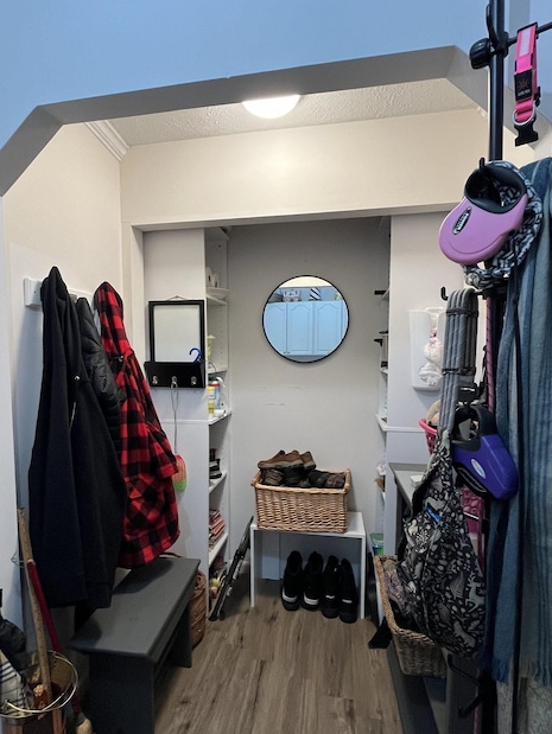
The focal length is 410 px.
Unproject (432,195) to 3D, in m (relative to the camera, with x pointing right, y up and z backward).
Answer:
(0.68, 0.75, -1.86)

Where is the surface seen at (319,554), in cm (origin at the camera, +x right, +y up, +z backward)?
(27, -119, -252)

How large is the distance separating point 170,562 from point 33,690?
2.38ft

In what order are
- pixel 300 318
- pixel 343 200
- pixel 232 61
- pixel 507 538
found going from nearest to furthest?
pixel 507 538, pixel 232 61, pixel 343 200, pixel 300 318

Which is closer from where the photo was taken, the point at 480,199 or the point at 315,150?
the point at 480,199

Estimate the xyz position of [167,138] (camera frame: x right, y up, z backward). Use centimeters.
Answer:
(-53, 111, -199)

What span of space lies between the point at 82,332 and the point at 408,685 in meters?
1.92

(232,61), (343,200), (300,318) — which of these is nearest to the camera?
(232,61)

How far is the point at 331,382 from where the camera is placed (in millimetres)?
2498

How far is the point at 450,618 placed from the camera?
70 cm

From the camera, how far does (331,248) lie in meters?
2.45

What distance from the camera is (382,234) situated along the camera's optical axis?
2426 millimetres

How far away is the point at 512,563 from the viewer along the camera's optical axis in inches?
25.2

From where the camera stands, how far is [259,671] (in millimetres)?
1807

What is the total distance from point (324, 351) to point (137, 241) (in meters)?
1.22

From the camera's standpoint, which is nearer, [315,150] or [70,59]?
[70,59]

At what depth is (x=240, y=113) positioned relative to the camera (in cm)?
179

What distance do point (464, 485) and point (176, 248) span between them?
1.87 m

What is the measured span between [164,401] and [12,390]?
36.6 inches

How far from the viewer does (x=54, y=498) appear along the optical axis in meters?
1.22

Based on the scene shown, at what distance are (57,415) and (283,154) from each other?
5.01 feet

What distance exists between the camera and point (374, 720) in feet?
5.21

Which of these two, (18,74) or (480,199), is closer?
(480,199)
